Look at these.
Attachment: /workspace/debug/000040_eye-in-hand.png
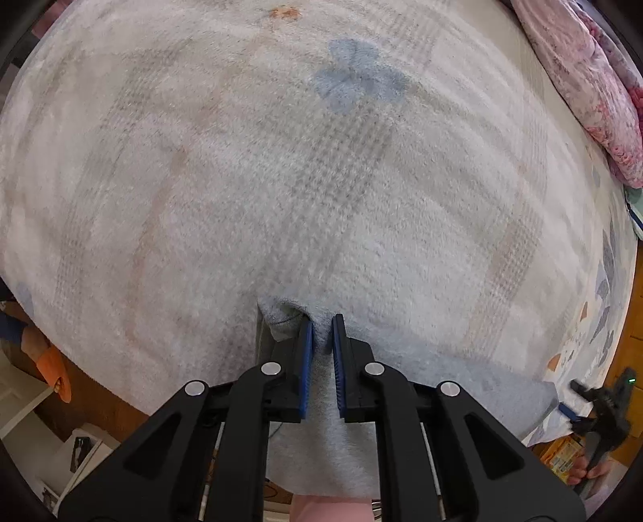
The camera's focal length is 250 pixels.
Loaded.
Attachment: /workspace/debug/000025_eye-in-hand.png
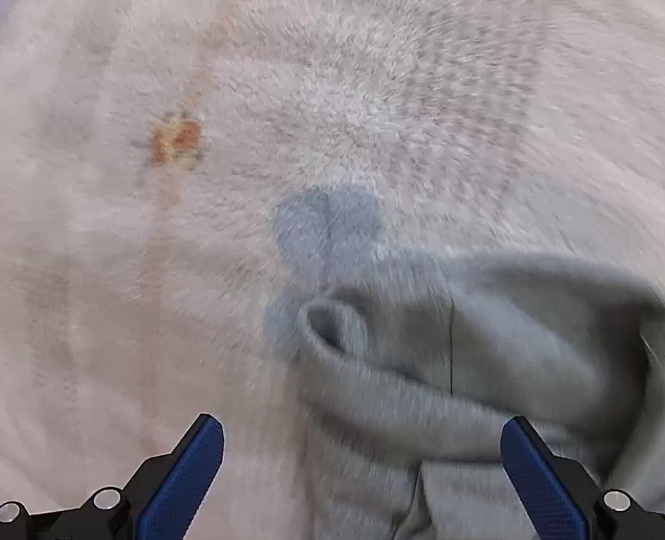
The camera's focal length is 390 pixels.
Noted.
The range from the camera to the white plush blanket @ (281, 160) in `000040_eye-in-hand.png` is 6 inches.
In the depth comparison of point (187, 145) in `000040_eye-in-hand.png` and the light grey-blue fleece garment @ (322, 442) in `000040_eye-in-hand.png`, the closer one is point (187, 145) in `000040_eye-in-hand.png`.
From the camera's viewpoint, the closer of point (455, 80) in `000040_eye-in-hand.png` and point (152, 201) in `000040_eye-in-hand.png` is point (152, 201) in `000040_eye-in-hand.png`.
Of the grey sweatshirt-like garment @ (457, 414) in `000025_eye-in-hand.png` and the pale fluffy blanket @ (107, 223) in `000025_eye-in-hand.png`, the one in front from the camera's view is the grey sweatshirt-like garment.
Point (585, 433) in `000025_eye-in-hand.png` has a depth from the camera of 5 inches.
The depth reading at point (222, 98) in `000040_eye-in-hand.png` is 6 inches.
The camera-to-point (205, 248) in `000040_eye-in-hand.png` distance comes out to 6 inches.
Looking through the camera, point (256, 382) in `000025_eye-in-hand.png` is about 7 inches away.
